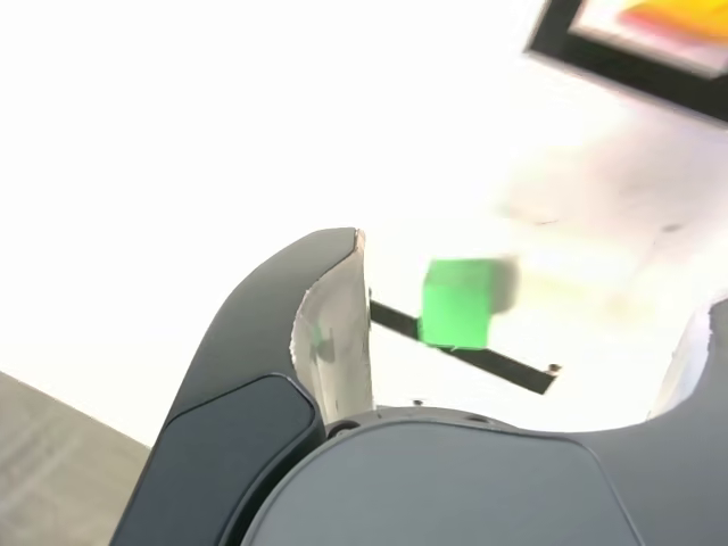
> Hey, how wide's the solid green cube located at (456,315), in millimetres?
39 millimetres
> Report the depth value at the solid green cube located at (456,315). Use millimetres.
255 millimetres
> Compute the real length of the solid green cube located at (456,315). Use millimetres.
55 millimetres
